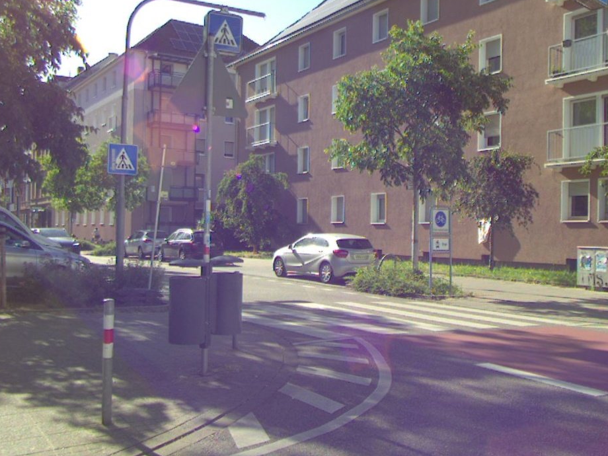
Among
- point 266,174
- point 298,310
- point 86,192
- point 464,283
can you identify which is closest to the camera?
point 298,310

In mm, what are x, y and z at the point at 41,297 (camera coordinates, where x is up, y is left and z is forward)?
(-1207, 4730, 11600)

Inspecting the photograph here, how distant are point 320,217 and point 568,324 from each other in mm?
24437

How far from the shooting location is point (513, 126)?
2447 centimetres

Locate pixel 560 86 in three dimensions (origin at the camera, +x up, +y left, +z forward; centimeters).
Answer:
(476, -891, 2289)

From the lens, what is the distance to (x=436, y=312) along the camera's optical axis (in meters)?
11.5

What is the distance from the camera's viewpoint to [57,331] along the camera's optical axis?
8302 mm

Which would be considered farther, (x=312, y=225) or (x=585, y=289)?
(x=312, y=225)

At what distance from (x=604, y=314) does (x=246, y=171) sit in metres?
24.8

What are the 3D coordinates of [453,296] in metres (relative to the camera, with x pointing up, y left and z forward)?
(-1.50, -3.40, 15.01)

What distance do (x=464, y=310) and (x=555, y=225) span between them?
12.4 m

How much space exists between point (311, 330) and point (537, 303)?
22.5 ft

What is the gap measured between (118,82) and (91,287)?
145 ft

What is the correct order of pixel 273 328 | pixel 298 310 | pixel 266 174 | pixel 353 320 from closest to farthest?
pixel 273 328
pixel 353 320
pixel 298 310
pixel 266 174

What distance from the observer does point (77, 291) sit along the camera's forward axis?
11.9m

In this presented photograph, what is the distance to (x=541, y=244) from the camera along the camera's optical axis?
2344 cm

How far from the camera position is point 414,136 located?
1739cm

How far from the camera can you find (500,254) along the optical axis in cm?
2490

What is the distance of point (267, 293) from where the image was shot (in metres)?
14.2

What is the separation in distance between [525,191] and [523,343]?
14048mm

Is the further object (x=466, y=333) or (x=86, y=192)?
(x=86, y=192)

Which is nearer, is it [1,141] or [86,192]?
[1,141]

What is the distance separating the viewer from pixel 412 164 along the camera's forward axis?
19359 mm
